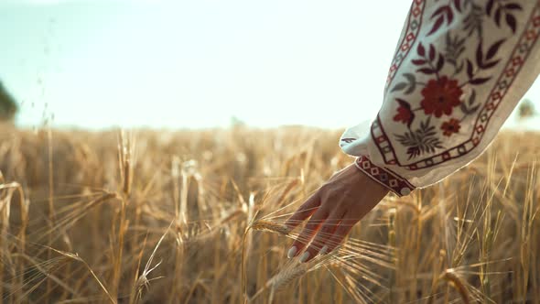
The longest side of the embroidered cuff is approximately 8.0 centimeters.
The estimated depth of the embroidered cuff from the camera is 91.1 centimeters.
